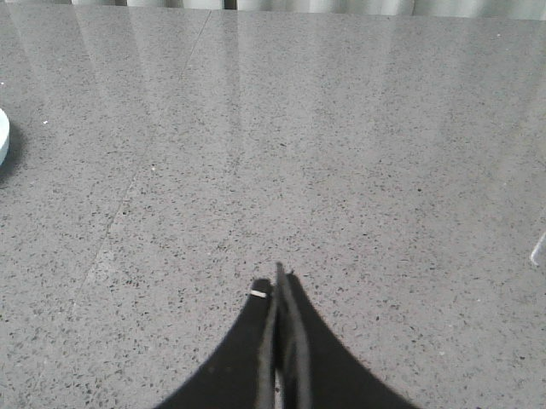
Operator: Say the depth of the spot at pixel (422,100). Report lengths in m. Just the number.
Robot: 0.458
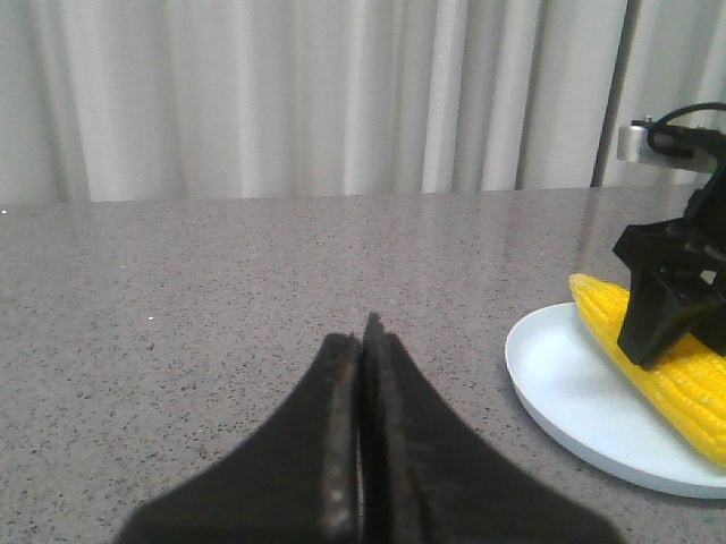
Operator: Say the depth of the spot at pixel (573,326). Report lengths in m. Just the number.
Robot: 0.434
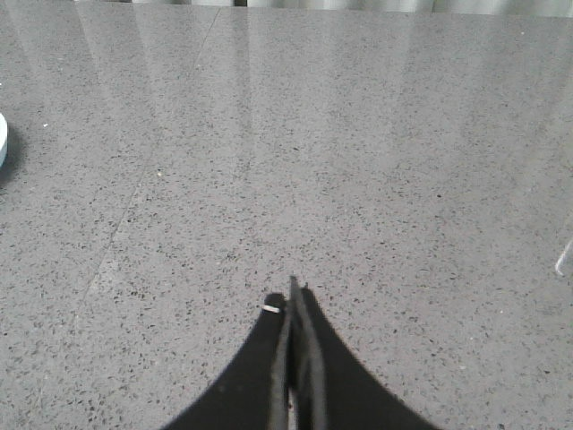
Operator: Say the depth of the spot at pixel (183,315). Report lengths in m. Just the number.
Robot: 0.260
